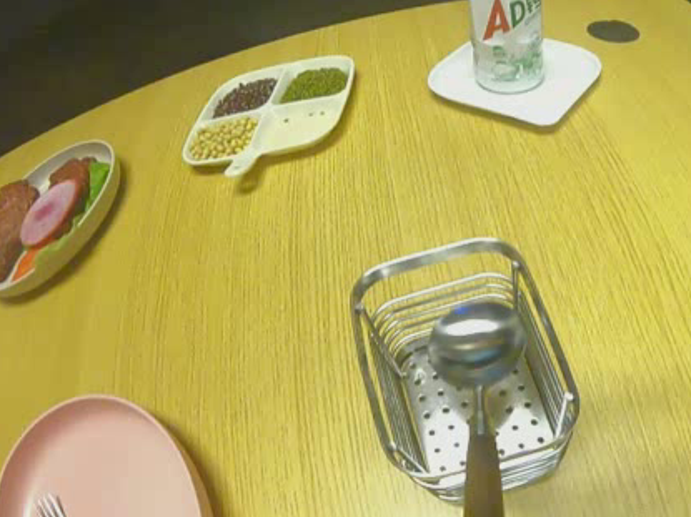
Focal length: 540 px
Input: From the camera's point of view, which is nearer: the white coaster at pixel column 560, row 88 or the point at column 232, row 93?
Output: The white coaster at pixel column 560, row 88.
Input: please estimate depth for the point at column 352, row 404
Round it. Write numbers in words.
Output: Thirty centimetres.
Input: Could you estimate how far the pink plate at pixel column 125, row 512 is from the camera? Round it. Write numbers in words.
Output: Twenty-nine centimetres.
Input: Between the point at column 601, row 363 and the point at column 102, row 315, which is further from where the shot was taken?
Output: The point at column 102, row 315.
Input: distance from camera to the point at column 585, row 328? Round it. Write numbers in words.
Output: Twenty-eight centimetres.
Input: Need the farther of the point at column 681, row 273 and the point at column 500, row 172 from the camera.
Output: The point at column 500, row 172.
